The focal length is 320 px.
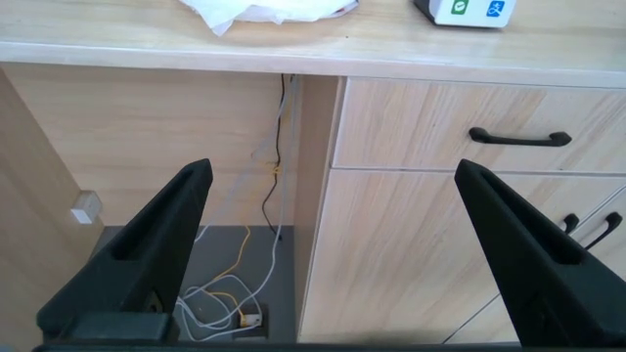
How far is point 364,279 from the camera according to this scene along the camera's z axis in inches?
26.62

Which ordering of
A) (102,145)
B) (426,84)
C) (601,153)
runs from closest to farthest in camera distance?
(426,84)
(601,153)
(102,145)

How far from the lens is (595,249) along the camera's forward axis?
2.099 feet

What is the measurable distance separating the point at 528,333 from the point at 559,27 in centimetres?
52.0

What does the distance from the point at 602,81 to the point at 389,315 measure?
25.53 inches

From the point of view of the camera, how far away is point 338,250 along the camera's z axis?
1.942 ft

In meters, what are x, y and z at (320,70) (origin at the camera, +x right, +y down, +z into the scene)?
(0.008, -0.112, 0.332)

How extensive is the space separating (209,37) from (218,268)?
1.010 meters

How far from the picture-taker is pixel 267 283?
1183 mm

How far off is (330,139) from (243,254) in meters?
0.940

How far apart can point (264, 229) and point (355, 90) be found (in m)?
1.033

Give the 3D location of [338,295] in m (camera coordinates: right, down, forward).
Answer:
(0.058, 0.250, 0.725)

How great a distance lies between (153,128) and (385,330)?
0.876 metres

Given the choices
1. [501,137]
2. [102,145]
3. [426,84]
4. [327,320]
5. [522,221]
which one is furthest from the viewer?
[102,145]

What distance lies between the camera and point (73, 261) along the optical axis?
110.7 cm

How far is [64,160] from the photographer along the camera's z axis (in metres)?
1.039

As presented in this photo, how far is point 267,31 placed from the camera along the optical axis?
357 mm

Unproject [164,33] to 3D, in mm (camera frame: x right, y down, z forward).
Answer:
(-153, -154, 340)

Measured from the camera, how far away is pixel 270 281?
1.187 m

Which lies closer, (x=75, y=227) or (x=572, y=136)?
(x=572, y=136)

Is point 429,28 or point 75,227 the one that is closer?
point 429,28

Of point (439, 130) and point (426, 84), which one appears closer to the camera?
point (426, 84)

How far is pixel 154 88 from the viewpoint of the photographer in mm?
876
